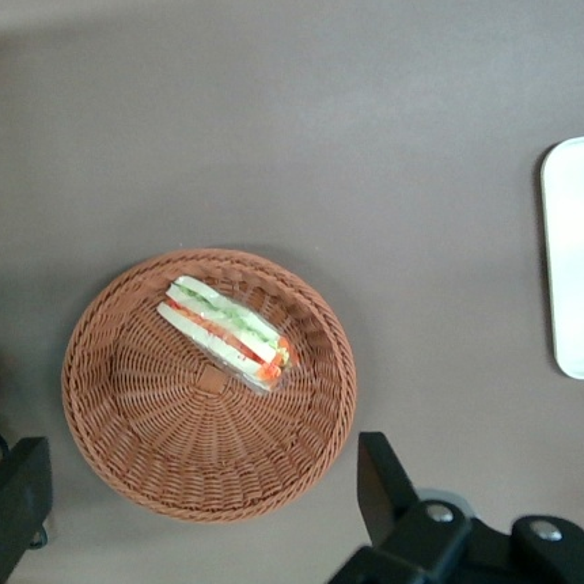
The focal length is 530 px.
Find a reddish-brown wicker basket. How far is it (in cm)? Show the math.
Location: (177, 435)
Opposite edges: (63, 385), (355, 385)
Size in the image = 355 − 63 = 292 px
Actual size ≈ 28.9 cm
Distance from the camera = focal length × actual size ÷ size in the image = 530 × 28.9 ÷ 292 = 52.5 cm
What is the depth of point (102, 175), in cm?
53.2
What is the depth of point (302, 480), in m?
0.55
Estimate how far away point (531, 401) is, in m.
0.60
